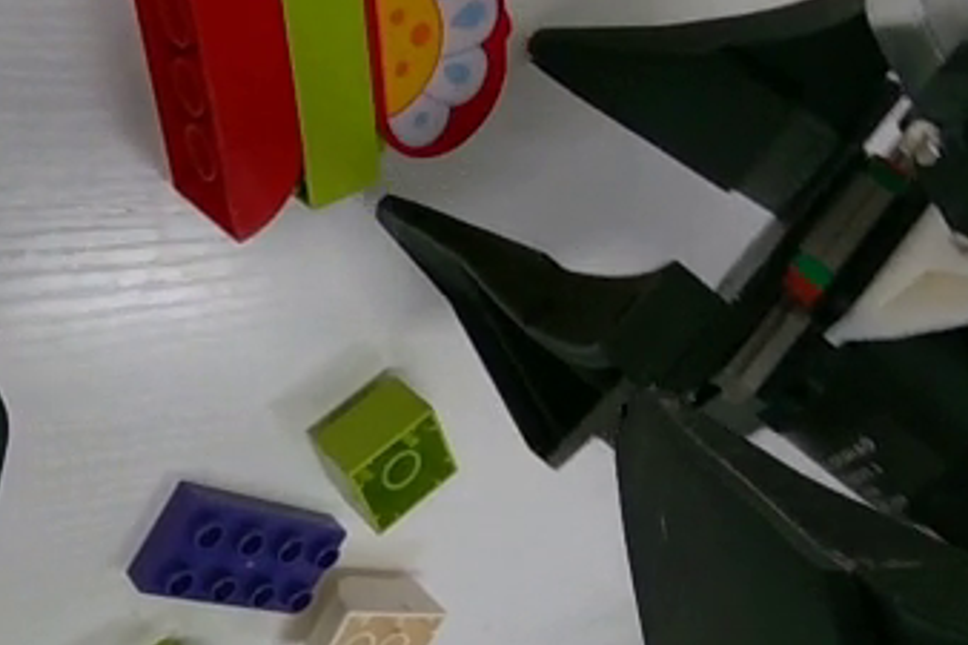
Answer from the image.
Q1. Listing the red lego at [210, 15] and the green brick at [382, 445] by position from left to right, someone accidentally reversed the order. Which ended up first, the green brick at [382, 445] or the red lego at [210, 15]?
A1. the green brick

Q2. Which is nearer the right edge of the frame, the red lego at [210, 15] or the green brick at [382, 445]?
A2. the green brick

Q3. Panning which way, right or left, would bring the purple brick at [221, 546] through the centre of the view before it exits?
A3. left

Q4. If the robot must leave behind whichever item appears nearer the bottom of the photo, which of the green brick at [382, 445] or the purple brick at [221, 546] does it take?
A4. the green brick

